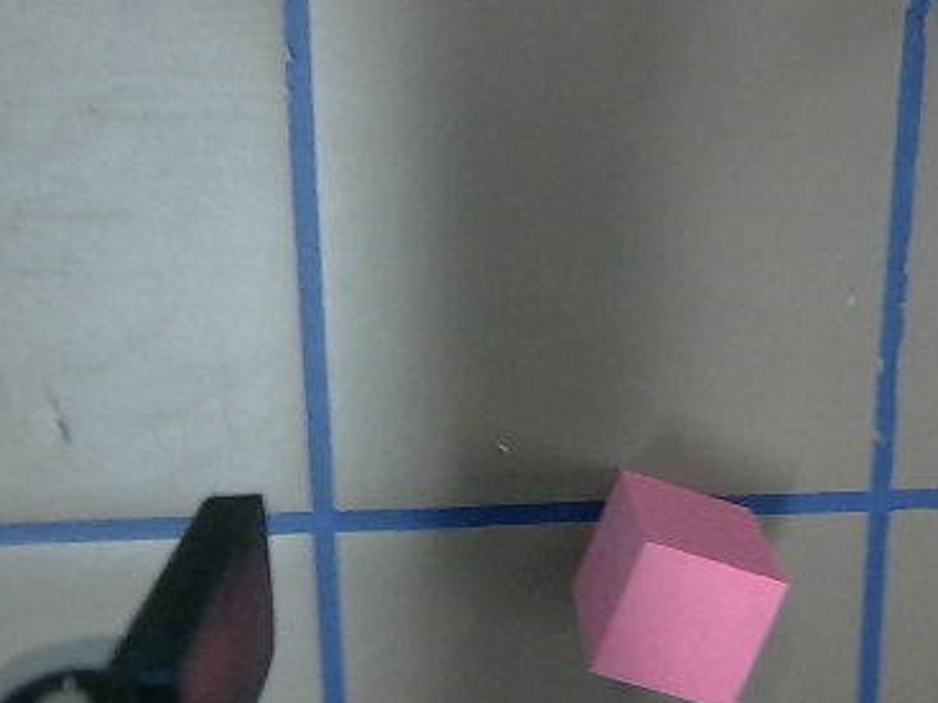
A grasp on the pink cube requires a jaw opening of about 79 mm.
